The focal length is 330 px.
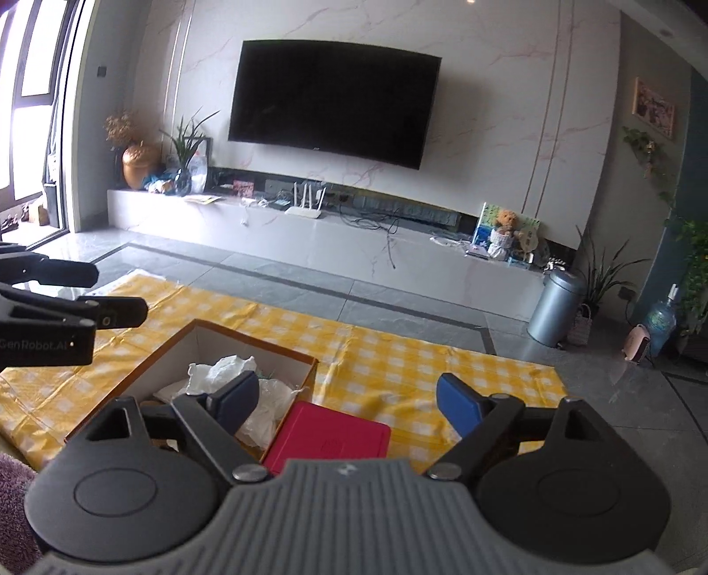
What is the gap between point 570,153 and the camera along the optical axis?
157.4 cm

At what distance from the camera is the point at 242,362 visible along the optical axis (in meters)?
0.42

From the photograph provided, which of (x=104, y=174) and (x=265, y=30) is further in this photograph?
(x=104, y=174)

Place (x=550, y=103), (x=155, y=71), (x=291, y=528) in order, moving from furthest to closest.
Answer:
1. (x=155, y=71)
2. (x=550, y=103)
3. (x=291, y=528)

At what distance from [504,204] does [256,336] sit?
5.783 feet

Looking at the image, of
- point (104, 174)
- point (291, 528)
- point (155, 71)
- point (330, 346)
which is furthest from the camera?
point (104, 174)

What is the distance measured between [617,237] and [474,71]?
4.837ft

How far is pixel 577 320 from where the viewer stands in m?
1.66

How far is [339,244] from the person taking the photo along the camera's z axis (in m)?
1.88

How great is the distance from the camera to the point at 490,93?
5.050 ft

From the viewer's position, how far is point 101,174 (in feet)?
6.49

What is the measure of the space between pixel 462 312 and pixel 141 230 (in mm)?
2269

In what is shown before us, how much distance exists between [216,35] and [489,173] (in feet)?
6.71

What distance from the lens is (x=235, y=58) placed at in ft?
5.49

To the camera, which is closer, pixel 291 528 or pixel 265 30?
pixel 291 528

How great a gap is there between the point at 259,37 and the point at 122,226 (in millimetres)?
1705

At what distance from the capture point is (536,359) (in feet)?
4.95

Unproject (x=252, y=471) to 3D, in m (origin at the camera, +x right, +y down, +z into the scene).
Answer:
(-0.019, 0.033, 0.056)

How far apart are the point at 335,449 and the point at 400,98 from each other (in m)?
1.79

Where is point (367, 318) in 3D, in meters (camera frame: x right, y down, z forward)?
(0.091, 0.097, 1.604)

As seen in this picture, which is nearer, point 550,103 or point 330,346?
point 330,346

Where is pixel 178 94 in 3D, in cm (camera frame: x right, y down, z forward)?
(-123.8, -147.5, 183.6)

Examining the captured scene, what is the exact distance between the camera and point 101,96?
1.65m
